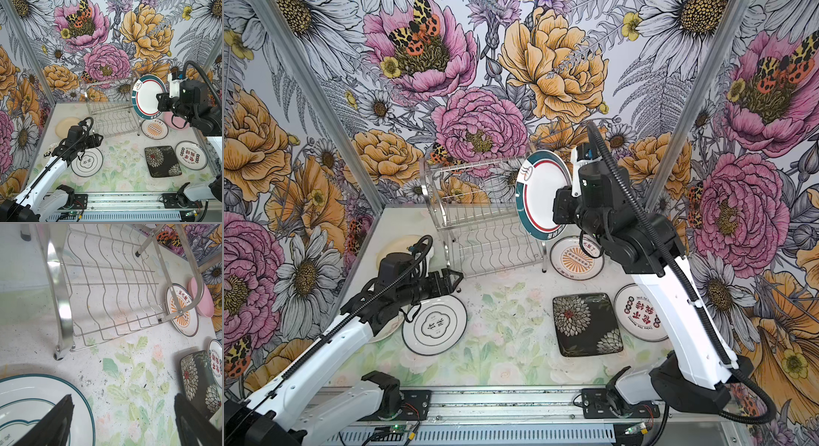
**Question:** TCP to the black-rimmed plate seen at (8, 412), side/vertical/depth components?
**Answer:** Left 6.4 in, down 3.5 in and forward 2.0 in

